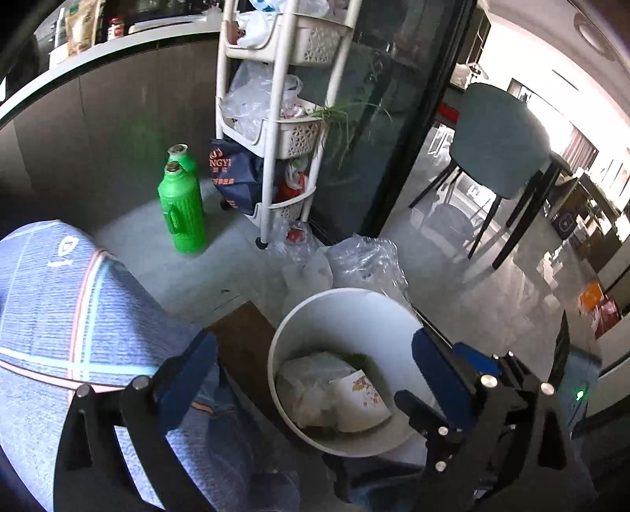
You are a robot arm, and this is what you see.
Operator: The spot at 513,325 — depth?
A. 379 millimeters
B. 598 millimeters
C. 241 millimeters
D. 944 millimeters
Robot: D
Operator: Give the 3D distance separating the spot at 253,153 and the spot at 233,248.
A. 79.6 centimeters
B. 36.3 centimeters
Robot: B
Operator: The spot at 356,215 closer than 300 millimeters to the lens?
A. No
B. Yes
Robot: A
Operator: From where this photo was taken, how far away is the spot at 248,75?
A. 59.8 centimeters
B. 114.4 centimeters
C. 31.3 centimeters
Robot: A
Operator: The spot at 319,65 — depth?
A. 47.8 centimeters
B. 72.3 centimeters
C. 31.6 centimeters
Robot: A
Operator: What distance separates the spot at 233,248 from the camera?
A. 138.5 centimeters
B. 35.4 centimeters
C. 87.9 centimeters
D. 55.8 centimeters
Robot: C
